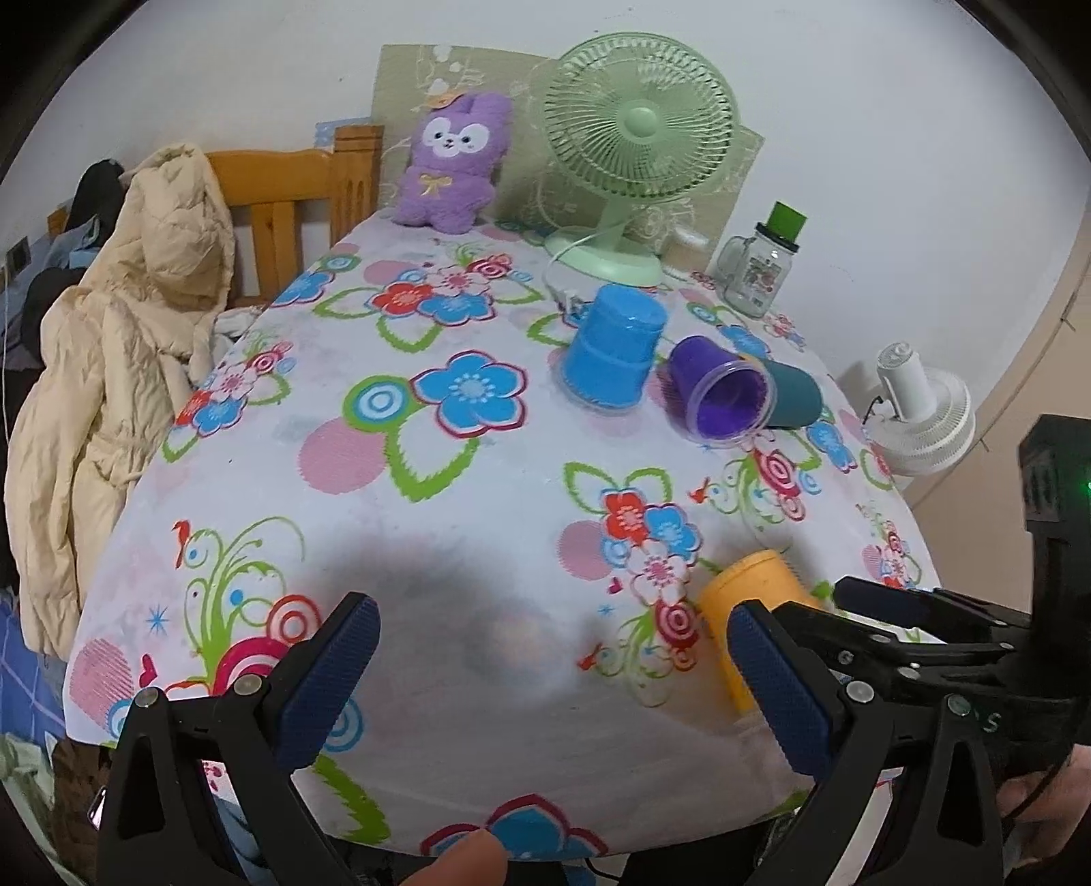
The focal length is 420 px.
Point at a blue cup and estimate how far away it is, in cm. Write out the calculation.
Position in the image: (611, 352)
Endpoints: (576, 332), (653, 362)
Apparent span = sqrt((653 - 576)^2 + (362 - 332)^2) = 83 px
Real span ≈ 5.8 cm
Distance from the camera = focal length * real span / apparent span = 420 * 5.8 / 83 = 29.3 cm
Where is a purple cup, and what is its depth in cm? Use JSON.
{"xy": [729, 395], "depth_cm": 33.5}
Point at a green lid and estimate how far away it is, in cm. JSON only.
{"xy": [785, 223], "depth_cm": 43.9}
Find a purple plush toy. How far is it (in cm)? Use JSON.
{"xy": [460, 142], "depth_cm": 40.7}
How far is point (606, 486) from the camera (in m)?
0.27
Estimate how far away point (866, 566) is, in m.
0.28
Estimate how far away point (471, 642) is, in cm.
18.3
